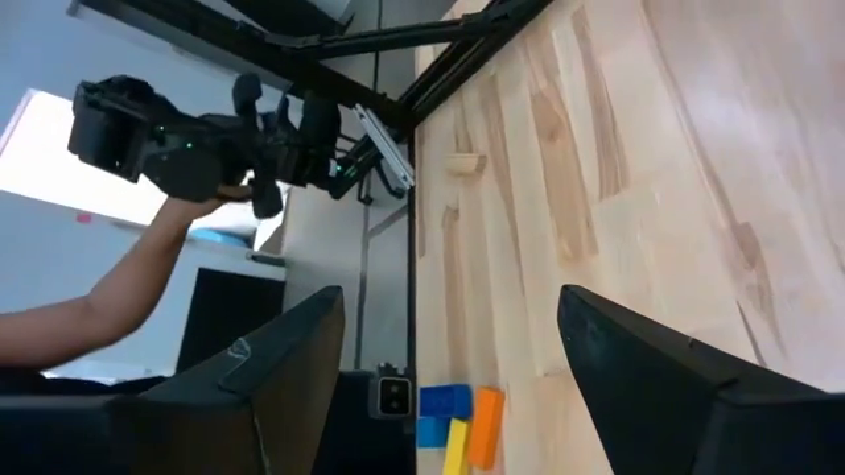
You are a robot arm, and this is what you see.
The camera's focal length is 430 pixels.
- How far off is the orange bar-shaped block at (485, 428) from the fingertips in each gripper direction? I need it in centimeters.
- 5.0 cm to the right; 26.1 cm down; 22.3 cm forward.
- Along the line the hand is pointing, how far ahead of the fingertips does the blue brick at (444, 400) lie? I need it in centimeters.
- About 26.7 cm.
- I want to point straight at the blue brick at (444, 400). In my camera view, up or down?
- Down.
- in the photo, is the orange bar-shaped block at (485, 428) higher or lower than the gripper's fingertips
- Lower.
